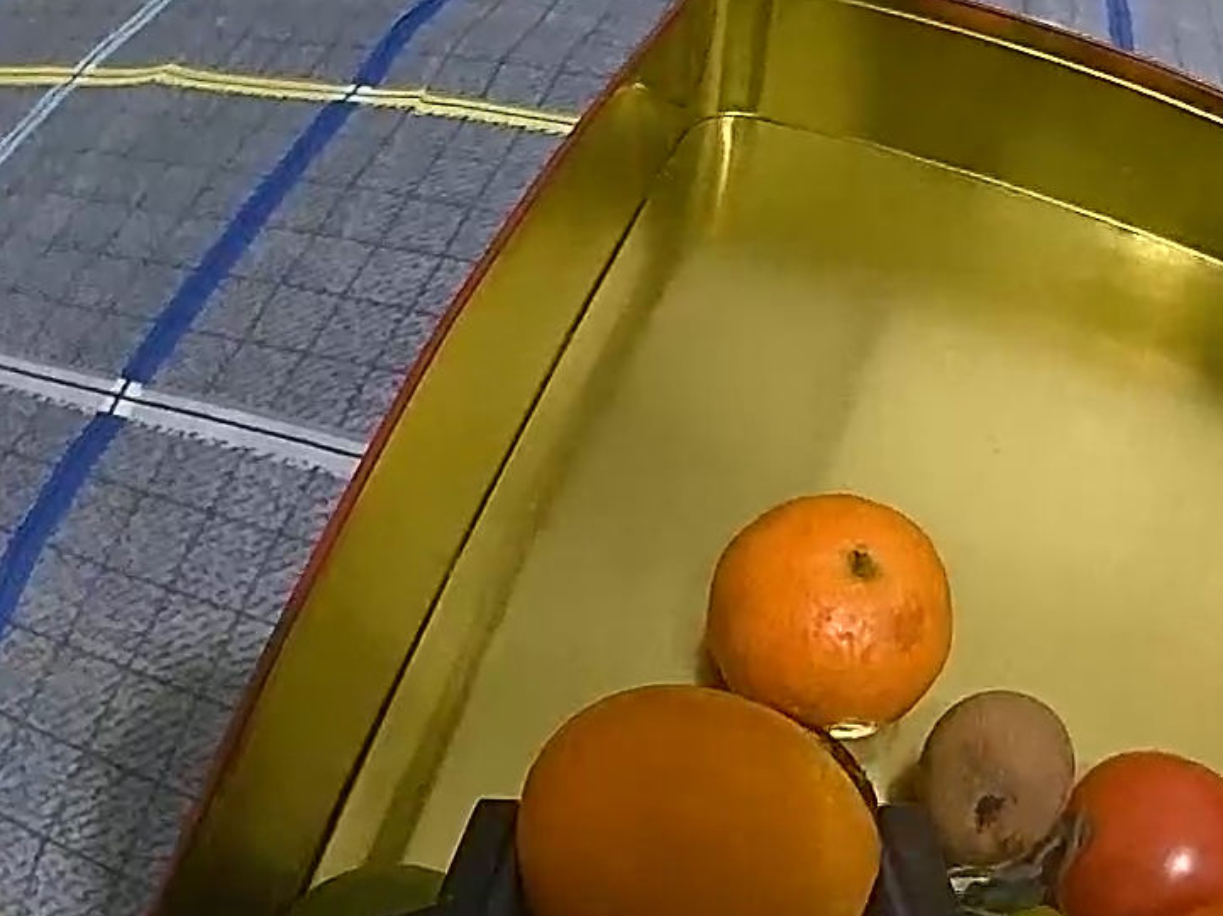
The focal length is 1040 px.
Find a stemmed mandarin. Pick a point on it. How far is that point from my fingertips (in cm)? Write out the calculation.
Where the fingertips would meet: pixel (689, 829), depth ≈ 13.1 cm
Stemmed mandarin: pixel (830, 612), depth ≈ 14.6 cm
Forward = object depth - fingertip depth = 14.6 - 13.1 = 1.5 cm
Right of the fingertips ≈ 2.0 cm
Down from the fingertips ≈ -2.7 cm
Total distance = √(forward² + right² + down²) = √(1.5² + 2.0² + (-2.7)²) = 3.7 cm
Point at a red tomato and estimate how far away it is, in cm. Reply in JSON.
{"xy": [1161, 849], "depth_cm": 13.1}
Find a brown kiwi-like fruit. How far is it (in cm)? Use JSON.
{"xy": [996, 769], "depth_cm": 14.2}
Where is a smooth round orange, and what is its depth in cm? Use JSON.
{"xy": [700, 862], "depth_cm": 9.4}
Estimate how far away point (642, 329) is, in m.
0.206
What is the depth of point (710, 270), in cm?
21.6
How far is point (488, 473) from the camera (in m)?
0.178
